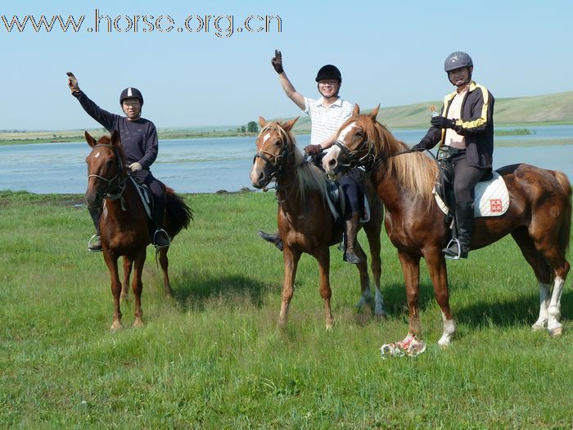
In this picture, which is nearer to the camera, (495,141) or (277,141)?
(277,141)

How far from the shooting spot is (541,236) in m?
7.20

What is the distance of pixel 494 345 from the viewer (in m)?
6.59

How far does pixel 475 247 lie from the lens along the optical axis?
7.20 meters

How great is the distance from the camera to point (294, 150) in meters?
7.22

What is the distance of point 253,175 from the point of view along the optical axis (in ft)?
21.5

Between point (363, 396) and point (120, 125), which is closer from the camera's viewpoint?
point (363, 396)

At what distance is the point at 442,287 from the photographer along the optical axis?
6.86 m

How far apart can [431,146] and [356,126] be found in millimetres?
1356

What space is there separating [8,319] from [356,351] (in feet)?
15.5

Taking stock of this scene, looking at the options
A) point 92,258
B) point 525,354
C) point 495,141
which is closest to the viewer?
point 525,354

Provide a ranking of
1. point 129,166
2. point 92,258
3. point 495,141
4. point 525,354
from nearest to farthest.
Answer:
point 525,354
point 129,166
point 92,258
point 495,141

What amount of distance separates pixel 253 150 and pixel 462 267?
6532cm

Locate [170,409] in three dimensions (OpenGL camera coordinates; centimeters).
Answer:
(-97, -164, -524)

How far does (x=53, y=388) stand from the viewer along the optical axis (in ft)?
19.1

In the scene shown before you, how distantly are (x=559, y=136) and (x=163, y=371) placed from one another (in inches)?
2867

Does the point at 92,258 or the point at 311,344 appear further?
the point at 92,258

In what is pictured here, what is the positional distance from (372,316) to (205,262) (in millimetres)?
4267

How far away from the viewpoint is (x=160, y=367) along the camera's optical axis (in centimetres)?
619

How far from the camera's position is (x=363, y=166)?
664 centimetres

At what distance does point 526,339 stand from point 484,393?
1.79 m

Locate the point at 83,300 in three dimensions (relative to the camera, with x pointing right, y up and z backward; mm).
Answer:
(-2982, -1248, -9141)

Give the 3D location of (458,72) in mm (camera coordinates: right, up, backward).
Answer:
(1903, 1573, -6887)
